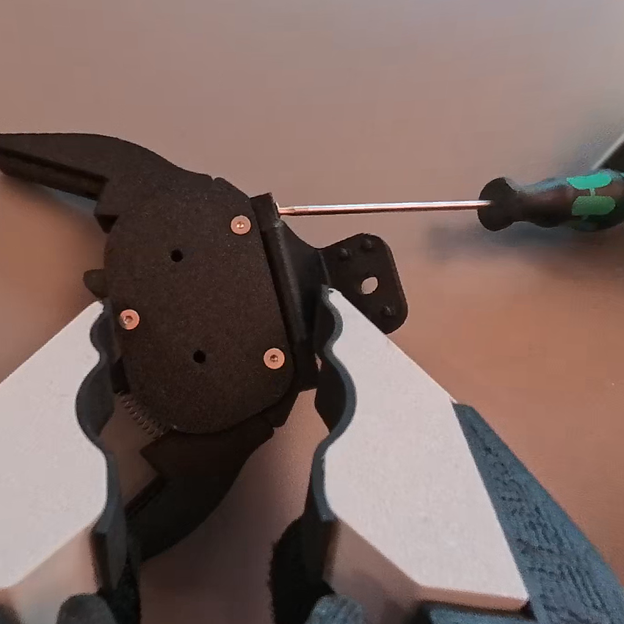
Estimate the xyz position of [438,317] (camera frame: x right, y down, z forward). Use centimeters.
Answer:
(4.2, 0.4, 19.1)

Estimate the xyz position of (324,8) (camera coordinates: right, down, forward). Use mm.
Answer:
(1, -123, 215)

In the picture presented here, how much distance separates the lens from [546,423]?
19.3 centimetres

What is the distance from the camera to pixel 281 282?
143mm

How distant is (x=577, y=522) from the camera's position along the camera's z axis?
0.18 meters

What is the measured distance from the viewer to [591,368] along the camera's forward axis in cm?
20.5

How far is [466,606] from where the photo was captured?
6.3 centimetres

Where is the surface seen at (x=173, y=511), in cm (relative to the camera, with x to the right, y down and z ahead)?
(-4.0, 5.7, 13.0)

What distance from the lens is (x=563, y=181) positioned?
7.50 inches

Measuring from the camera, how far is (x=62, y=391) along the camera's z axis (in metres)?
0.09

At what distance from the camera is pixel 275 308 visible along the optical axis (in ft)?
0.46

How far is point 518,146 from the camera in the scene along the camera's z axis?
225 millimetres
